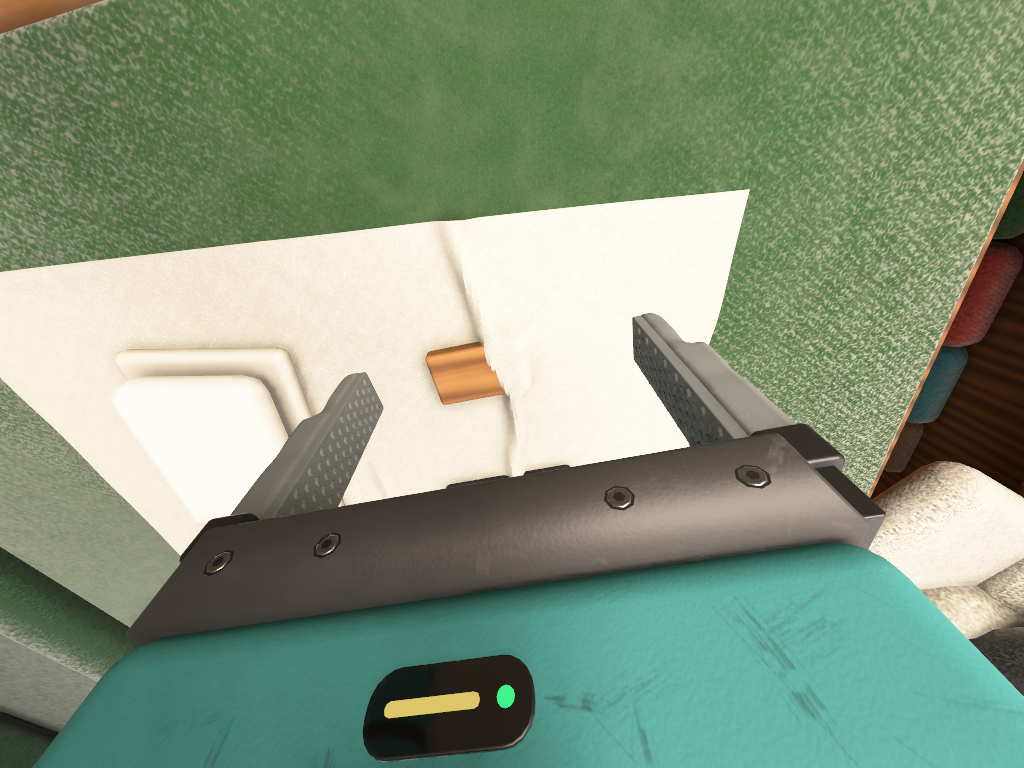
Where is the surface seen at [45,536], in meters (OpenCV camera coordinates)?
(-0.875, 0.286, 0.675)

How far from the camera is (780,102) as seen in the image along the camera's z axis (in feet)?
1.17

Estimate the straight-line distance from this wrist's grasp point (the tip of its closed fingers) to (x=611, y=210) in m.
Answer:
0.33

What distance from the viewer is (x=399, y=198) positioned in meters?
0.39

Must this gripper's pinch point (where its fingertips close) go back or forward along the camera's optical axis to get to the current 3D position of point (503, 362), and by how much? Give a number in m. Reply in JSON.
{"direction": "forward", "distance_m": 0.321}

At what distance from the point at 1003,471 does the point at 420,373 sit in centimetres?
191.9

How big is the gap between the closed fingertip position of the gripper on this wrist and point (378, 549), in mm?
101

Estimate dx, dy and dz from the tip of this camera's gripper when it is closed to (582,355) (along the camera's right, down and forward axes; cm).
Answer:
(10.3, -3.2, 34.8)

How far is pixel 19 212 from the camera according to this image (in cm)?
39.1

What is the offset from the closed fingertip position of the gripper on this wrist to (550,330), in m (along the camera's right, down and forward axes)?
(0.056, -0.063, 0.322)

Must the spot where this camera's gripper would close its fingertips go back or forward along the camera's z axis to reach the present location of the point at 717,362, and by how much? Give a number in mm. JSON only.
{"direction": "back", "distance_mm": 48}

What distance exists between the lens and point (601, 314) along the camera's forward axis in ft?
1.54

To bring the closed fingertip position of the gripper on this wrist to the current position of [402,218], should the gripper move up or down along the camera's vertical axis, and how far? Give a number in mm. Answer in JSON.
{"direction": "up", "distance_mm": 178}

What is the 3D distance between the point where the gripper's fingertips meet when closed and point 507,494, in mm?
93

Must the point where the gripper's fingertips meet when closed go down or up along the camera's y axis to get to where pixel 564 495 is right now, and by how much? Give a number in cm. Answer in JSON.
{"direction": "down", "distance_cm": 2.7}

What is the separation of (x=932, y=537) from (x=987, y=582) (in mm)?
268

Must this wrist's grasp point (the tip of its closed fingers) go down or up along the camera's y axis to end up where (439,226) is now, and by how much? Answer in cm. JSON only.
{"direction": "up", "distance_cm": 16.8}

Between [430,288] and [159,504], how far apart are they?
64.7 cm

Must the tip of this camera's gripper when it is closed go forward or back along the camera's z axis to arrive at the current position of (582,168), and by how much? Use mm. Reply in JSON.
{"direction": "forward", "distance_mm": 231}

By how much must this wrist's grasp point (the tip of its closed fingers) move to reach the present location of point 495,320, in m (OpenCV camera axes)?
(-0.016, -0.072, 0.299)
